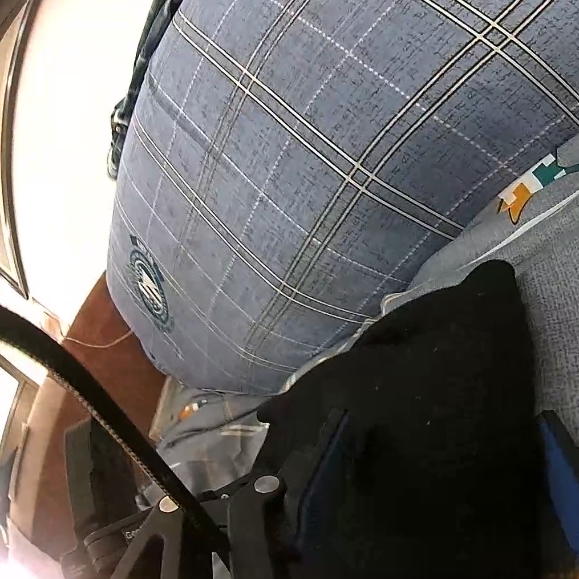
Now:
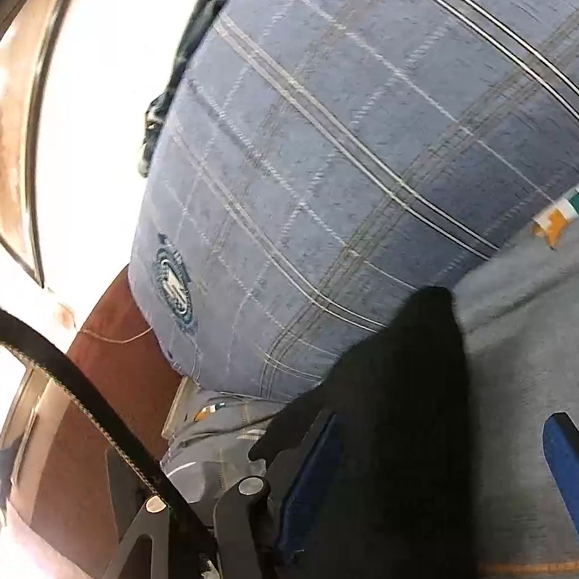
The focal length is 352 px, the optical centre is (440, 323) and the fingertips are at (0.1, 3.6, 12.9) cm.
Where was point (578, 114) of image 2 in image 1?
[540, 83]
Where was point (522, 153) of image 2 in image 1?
[481, 126]
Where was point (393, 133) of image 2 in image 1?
[346, 115]
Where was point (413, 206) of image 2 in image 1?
[371, 189]
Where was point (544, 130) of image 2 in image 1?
[504, 101]
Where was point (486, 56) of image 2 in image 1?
[439, 29]
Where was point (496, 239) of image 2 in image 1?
[461, 218]
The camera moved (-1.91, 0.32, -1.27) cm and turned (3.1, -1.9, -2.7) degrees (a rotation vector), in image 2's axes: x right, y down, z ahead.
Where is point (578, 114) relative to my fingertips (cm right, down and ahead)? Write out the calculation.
Same point in image 1: (540, 83)
Lens distortion: too large to triangulate
Estimated depth ~ 22.0 cm
Right of the camera ~ 10.6 cm
Down from the camera ~ -16.1 cm
Offset = (right, down, depth) - fingertips = (10.6, -16.1, 22.0) - (0.1, 3.6, 12.9) = (10.5, -19.7, 9.1) cm
Would the fingertips close on that exact spot? no
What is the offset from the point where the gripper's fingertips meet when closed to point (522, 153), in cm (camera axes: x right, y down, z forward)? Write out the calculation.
Same point in image 1: (481, 126)
Lens distortion: too large to triangulate
Estimated depth ~ 25.0 cm
Right of the camera ~ 6.5 cm
Down from the camera ~ -13.5 cm
Offset = (right, down, depth) - fingertips = (6.5, -13.5, 25.0) - (0.1, 3.6, 12.9) = (6.4, -17.1, 12.1) cm
Would the fingertips close on that exact spot? no
